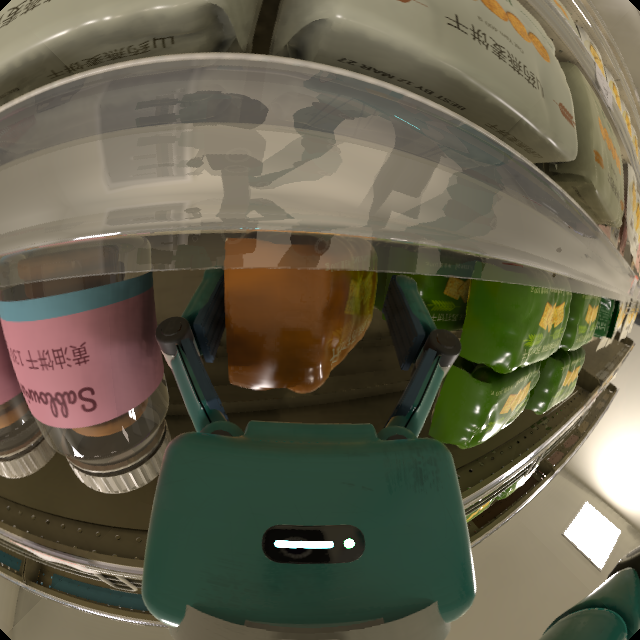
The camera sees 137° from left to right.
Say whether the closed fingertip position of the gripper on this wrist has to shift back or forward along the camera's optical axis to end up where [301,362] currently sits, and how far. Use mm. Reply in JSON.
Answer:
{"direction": "back", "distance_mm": 36}

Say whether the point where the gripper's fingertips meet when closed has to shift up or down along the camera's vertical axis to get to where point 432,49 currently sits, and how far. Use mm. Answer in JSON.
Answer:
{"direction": "up", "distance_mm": 106}

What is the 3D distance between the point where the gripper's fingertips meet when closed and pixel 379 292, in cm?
12.1

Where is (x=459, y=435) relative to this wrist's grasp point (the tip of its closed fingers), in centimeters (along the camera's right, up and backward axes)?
(10.2, -9.3, -2.1)

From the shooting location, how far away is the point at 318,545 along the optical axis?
3.7 centimetres

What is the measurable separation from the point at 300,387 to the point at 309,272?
48mm

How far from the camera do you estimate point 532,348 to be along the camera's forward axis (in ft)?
0.43

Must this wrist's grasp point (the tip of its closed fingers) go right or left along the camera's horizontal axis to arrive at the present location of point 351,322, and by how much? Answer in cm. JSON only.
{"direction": "right", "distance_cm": 2.0}

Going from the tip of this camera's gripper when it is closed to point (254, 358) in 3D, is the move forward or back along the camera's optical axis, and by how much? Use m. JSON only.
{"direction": "back", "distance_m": 0.034}

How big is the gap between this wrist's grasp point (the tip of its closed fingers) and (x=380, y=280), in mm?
120

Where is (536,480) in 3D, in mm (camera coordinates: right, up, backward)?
(511, -379, -404)

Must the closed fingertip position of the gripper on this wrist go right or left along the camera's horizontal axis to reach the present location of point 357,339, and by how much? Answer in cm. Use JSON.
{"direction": "right", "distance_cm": 2.6}

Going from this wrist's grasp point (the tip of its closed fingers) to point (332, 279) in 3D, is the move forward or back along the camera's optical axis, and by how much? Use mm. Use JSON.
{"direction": "back", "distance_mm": 40}

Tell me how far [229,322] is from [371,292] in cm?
9.6

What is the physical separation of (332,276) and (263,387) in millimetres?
53

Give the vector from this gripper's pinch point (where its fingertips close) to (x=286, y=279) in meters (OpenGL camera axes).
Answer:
(-0.007, 0.001, 0.044)

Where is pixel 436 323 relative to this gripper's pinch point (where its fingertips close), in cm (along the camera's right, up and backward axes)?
(9.5, -1.6, -5.8)

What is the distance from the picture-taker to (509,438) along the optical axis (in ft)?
0.86

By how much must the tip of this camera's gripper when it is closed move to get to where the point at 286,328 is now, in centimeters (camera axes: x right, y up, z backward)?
(-0.7, -1.6, 4.0)

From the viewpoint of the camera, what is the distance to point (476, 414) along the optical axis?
14.7 cm
